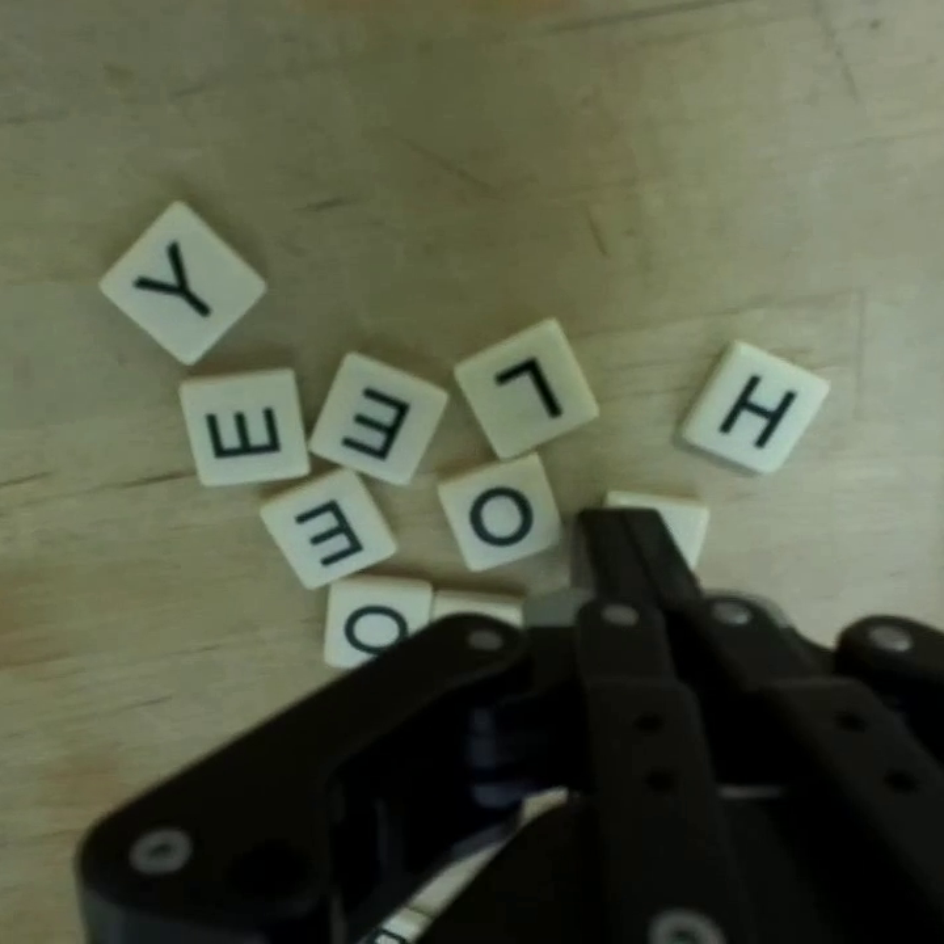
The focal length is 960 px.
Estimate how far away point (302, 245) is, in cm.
15.2
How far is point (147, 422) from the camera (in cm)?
16.4
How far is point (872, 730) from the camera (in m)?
0.10
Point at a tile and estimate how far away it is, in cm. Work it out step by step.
Pixel: (185, 286)
Edges: (136, 240), (229, 330)
Size in pixels = sqrt((229 - 136)^2 + (330 - 240)^2) = 129 px
Physical size: about 1.9 cm
Distance = focal length * physical size / size in pixels = 960 * 1.9 / 129 = 14.1 cm
